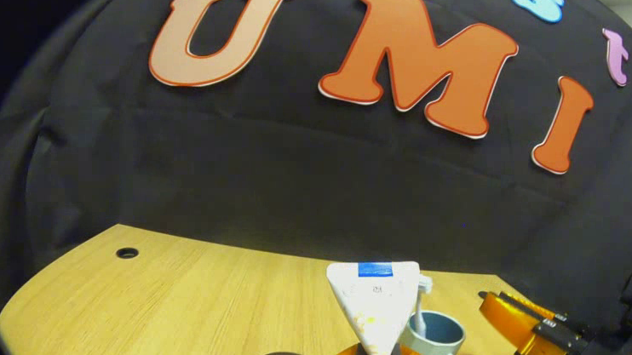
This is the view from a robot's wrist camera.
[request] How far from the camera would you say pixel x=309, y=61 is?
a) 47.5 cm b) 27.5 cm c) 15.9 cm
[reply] a) 47.5 cm
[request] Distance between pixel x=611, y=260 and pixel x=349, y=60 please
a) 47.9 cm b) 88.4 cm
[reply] b) 88.4 cm
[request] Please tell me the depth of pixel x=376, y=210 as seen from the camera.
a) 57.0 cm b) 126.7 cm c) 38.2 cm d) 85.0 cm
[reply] a) 57.0 cm
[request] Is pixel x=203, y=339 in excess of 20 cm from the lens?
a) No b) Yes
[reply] b) Yes
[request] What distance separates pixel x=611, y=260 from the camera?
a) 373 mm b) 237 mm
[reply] a) 373 mm
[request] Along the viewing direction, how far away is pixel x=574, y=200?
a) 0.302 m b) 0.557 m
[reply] b) 0.557 m
